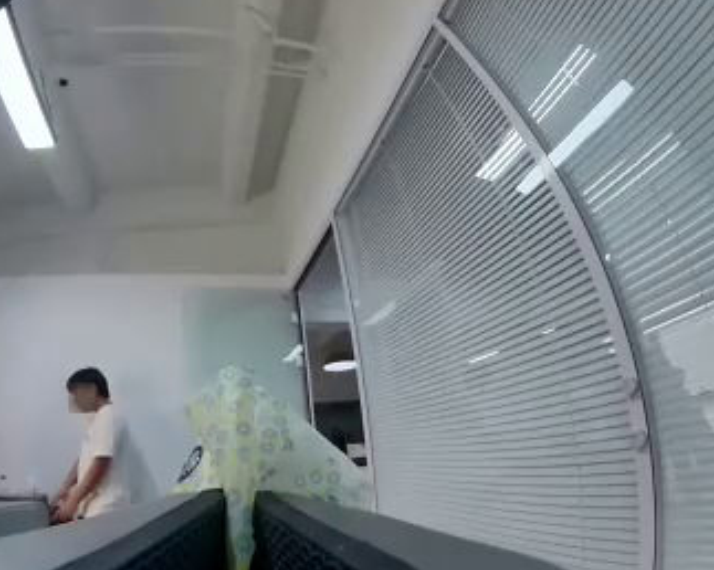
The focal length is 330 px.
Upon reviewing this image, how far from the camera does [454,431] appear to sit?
102.8 centimetres

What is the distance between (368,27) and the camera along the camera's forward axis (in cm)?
147.5

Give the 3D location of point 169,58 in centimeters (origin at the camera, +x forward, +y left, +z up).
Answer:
(154.0, 96.3, 136.1)

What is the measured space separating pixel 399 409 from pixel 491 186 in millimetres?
847

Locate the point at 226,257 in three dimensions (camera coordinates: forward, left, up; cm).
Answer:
(270.9, 109.6, 25.7)

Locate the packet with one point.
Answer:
(244, 420)

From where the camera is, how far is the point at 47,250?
196.2 centimetres

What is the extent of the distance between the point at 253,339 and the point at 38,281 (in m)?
1.76

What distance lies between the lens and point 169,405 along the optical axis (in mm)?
1857

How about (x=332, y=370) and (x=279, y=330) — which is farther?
(x=332, y=370)

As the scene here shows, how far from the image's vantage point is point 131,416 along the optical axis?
171.0 centimetres

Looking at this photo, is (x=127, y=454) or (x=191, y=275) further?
(x=191, y=275)

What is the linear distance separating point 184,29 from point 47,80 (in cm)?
104.6

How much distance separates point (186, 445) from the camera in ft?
5.92

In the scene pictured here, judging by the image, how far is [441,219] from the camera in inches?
45.95

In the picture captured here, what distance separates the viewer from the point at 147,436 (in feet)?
5.60

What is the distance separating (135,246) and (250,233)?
3.403 feet

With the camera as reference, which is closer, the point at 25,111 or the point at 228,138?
the point at 25,111
